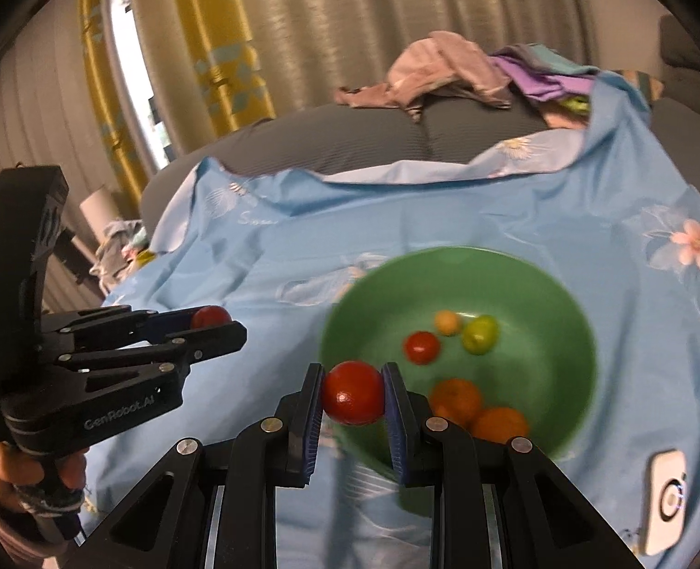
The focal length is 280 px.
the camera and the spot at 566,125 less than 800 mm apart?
yes

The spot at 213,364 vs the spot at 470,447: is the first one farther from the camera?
yes

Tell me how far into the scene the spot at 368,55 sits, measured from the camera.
about 715 mm

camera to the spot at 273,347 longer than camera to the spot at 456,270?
yes

